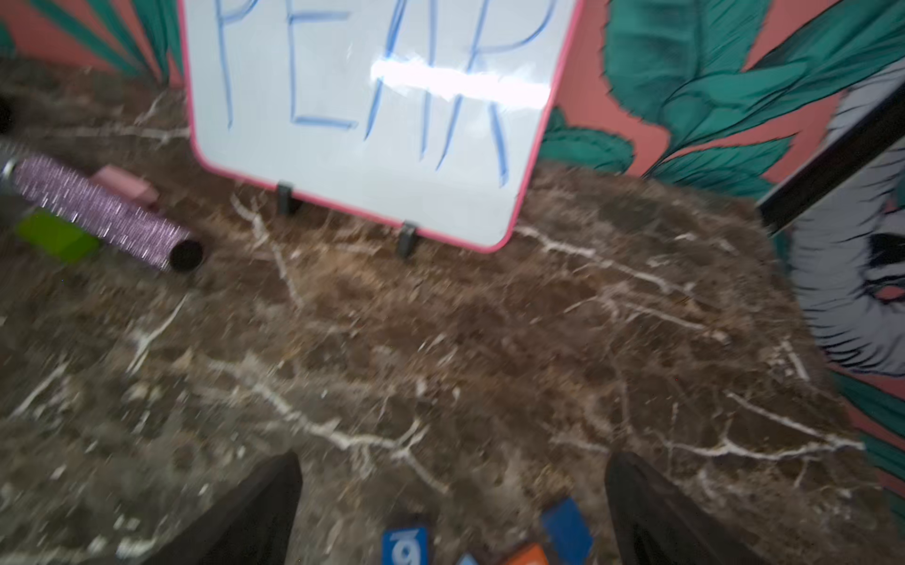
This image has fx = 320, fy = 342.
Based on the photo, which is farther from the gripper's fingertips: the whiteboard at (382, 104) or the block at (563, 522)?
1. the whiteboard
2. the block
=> 1.
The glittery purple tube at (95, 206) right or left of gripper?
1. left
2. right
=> 1.
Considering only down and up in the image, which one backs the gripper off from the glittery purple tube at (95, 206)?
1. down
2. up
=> 1.
